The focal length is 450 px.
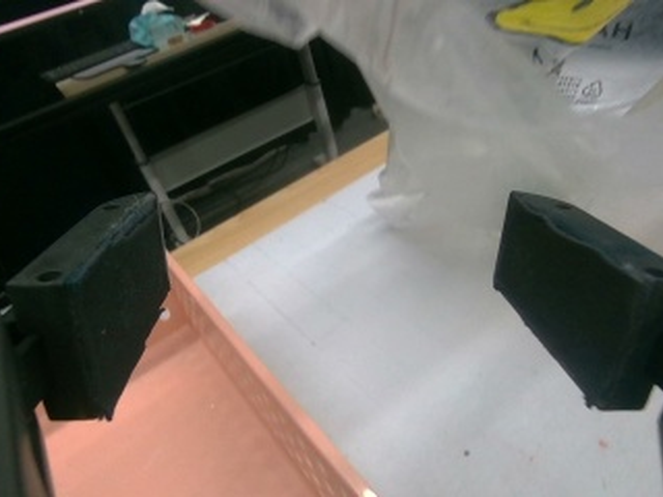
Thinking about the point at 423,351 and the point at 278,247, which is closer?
the point at 423,351

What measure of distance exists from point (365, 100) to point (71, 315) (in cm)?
245.3

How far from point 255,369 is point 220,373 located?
4.71 inches

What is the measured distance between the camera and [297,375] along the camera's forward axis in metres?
0.29

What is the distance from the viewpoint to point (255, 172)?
2130mm

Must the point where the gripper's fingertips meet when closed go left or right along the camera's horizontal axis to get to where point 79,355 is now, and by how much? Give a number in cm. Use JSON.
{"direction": "left", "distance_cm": 4.0}

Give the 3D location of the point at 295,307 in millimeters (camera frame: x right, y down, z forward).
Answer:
(-28, 45, 345)

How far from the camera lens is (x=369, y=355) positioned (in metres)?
0.29

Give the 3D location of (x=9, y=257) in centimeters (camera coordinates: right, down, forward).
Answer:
(-121.0, 3.5, 161.9)

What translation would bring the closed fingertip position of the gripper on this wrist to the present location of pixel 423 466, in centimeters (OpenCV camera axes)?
(4.7, 11.5, 12.1)

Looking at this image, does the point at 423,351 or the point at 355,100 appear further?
the point at 355,100

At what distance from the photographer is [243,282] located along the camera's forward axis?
383mm

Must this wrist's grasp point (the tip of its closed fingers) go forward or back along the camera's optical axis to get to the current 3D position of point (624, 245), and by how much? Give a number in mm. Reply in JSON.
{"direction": "back", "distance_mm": 26}

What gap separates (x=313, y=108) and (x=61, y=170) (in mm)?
982

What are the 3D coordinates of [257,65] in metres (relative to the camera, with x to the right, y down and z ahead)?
(-0.288, -0.712, 1.732)

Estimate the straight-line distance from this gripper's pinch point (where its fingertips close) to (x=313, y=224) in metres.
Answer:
0.32

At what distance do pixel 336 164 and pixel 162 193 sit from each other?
119.8 cm

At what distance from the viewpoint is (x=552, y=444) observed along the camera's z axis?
0.735 feet

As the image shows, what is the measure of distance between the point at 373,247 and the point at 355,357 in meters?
0.12

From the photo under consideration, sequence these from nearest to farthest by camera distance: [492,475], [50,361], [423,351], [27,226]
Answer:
1. [50,361]
2. [492,475]
3. [423,351]
4. [27,226]

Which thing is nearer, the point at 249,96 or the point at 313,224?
the point at 313,224

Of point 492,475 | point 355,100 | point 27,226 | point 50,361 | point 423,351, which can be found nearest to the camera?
point 50,361

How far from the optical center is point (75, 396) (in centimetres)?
7.2

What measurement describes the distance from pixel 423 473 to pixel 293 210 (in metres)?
0.32

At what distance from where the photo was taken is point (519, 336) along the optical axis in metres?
0.28

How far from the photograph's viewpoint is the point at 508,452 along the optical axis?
22.6 centimetres

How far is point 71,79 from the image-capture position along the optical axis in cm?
109.5
